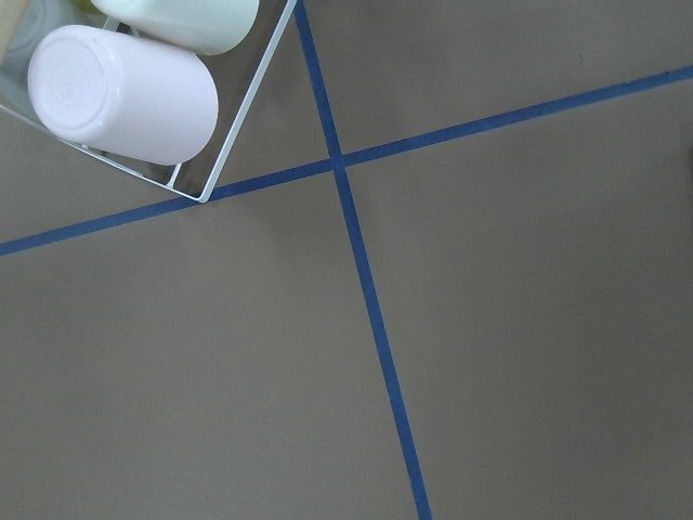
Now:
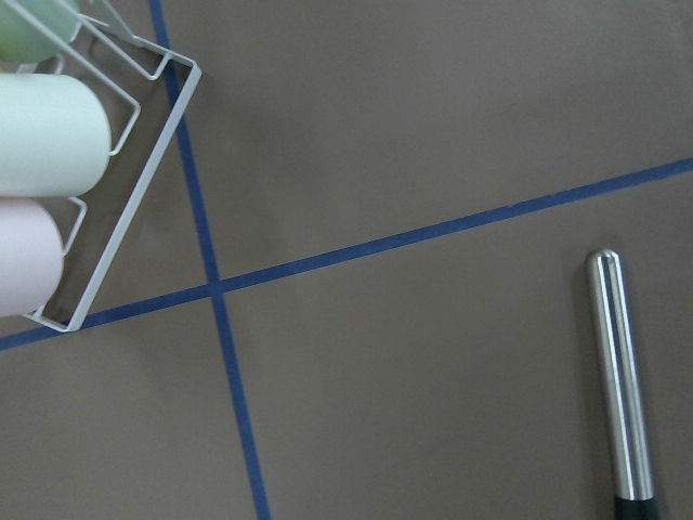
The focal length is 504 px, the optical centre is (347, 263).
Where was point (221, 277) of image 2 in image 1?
[343, 152]
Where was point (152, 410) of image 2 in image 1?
[278, 277]
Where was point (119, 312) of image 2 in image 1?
[245, 185]
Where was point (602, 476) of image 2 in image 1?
out of view
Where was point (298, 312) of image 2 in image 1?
[417, 185]
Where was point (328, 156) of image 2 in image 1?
[448, 33]
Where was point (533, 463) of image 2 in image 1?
[646, 330]
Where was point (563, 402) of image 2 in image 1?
[678, 272]
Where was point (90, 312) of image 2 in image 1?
[217, 185]
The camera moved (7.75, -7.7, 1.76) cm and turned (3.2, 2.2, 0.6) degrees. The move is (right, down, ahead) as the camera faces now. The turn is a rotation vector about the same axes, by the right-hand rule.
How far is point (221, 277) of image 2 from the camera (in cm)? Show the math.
In image 1: (343, 152)
Lens distortion: small
Without the rotation = (343, 152) rotated by (-3.2, -2.2, -0.6) degrees = (323, 181)
Parallax in x = 323 - 221 = 102 px
Pixels from centre = 323 - 347 = -24 px
Depth = (focal length * move right - pixels from centre * move ahead) / parallax = (504 * 7.75 - (-24) * 1.76) / 102 = (3906 - (-42.24)) / 102 = 3948.24 / 102 = 38.7 cm
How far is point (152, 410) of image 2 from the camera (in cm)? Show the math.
In image 1: (278, 277)
Lens distortion: small
Without the rotation = (278, 277) rotated by (-3.2, -2.2, -0.6) degrees = (258, 306)
Parallax in x = 258 - 152 = 106 px
Pixels from centre = 258 - 347 = -89 px
Depth = (focal length * move right - pixels from centre * move ahead) / parallax = (504 * 7.75 - (-89) * 1.76) / 106 = (3906 - (-156.64)) / 106 = 4062.64 / 106 = 38.3 cm
